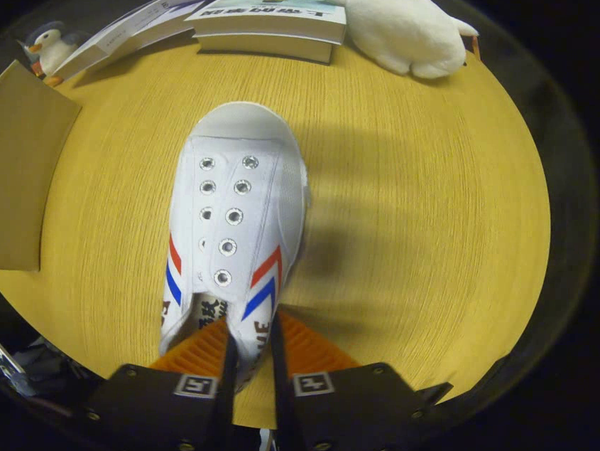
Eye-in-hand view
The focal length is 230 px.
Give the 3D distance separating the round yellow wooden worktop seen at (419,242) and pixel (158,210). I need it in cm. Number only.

21.0

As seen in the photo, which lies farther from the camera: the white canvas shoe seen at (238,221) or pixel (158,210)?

pixel (158,210)

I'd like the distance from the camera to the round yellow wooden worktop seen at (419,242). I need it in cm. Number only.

16.4

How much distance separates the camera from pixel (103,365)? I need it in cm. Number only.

13.9

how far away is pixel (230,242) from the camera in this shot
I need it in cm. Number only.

10.7

